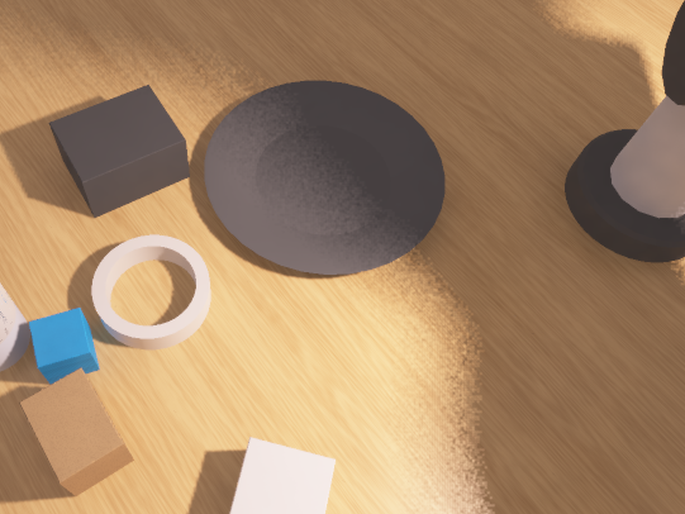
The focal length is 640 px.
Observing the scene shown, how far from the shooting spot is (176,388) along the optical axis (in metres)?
0.506

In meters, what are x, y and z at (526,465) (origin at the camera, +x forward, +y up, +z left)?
(0.519, -0.164, -0.143)

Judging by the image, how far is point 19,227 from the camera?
1.831 ft

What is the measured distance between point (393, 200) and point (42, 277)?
0.331m

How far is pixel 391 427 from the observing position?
1.698 ft

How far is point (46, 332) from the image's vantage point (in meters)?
0.472

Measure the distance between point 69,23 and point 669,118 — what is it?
0.603 m

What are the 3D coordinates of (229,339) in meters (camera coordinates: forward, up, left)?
(0.534, -0.070, 0.096)

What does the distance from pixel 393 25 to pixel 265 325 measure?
407 millimetres

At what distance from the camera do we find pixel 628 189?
614mm

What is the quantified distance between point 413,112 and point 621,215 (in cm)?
22.5

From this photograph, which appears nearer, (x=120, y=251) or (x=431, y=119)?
(x=120, y=251)

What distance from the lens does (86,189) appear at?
53.6cm

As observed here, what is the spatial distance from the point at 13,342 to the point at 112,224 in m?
0.145

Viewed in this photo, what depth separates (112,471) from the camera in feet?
1.507

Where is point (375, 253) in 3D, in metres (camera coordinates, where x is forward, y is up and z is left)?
(0.581, 0.003, -0.028)

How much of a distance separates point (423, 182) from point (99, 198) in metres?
0.304

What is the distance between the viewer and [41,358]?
46.1cm

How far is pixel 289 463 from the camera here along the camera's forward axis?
0.452 meters
